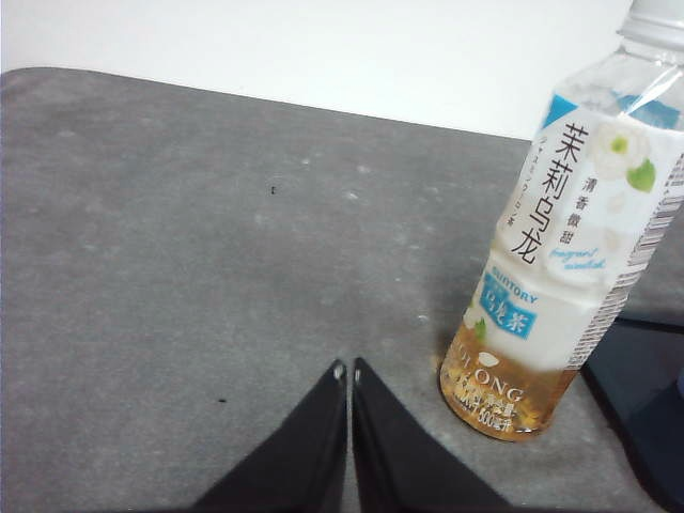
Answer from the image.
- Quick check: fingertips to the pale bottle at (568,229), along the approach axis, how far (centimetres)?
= 8.1
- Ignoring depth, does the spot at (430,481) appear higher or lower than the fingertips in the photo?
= lower
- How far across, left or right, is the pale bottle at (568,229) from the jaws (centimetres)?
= right 8.6
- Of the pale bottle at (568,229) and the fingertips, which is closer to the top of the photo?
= the pale bottle at (568,229)
